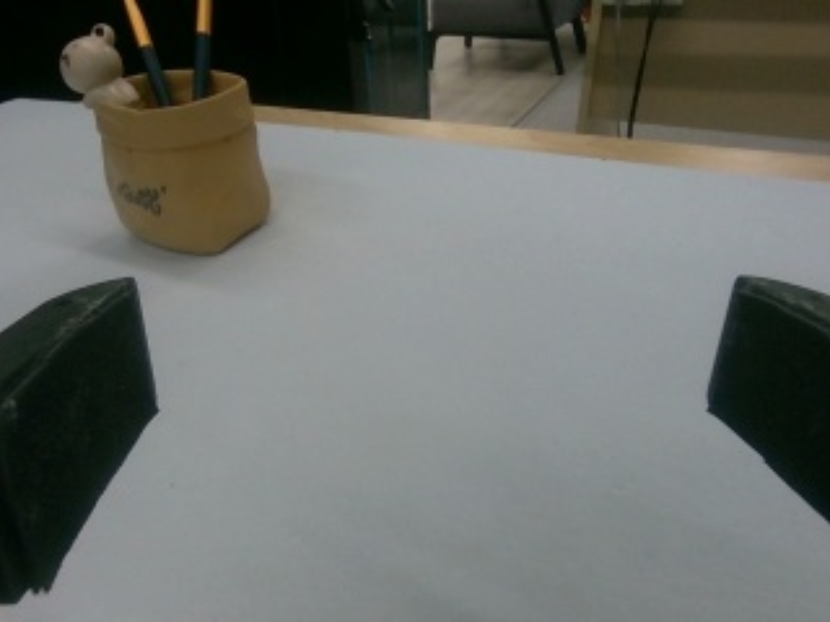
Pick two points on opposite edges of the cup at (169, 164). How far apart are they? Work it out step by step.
Actual size ≈ 7.7 cm
Endpoints: (108, 177), (258, 147)
Size in the image = √((258 − 108)² + (177 − 147)²) = 153 px
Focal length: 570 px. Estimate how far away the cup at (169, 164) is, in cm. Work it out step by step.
Depth = focal length × actual size ÷ size in the image = 570 × 7.7 ÷ 153 = 28.7 cm
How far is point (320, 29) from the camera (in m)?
1.45
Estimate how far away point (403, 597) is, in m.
0.14
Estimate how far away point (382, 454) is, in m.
0.18
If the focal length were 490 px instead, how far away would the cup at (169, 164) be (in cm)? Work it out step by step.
Depth = focal length × actual size ÷ size in the image = 490 × 7.7 ÷ 153 = 24.7 cm
